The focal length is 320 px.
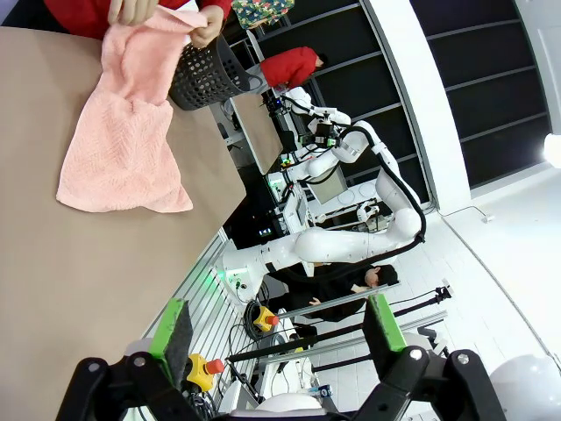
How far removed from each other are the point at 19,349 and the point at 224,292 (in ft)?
2.856

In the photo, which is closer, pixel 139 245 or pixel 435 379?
pixel 435 379

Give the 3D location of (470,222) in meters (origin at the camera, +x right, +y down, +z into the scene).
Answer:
(2.915, 0.101, 4.259)

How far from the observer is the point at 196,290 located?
951 mm

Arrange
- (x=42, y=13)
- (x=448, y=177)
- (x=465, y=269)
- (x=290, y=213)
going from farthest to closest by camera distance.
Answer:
(x=448, y=177), (x=465, y=269), (x=290, y=213), (x=42, y=13)

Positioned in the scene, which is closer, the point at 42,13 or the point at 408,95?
the point at 42,13

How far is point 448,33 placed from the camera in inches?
144.72

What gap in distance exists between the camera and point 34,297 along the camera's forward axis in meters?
0.312

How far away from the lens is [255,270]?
1136 millimetres

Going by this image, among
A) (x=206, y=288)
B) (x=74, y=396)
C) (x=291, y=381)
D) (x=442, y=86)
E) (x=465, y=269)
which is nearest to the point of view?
(x=74, y=396)

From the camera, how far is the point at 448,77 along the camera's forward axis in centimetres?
398.1

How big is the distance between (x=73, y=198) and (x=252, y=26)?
9.694ft

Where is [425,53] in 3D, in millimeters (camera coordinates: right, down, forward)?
(2116, -2356, 3850)

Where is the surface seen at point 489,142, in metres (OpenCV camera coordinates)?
(3.421, -1.192, 4.295)

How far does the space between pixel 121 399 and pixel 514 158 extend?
19.584 feet

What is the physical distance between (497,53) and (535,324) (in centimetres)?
397.1

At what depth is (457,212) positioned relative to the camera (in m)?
4.704

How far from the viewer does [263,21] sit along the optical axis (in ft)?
8.921

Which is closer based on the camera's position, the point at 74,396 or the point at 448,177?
the point at 74,396

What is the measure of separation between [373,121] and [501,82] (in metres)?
2.298

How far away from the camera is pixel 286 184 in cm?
222.4

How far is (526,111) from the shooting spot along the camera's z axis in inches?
155.21

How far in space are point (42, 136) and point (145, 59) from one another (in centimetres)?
28.4
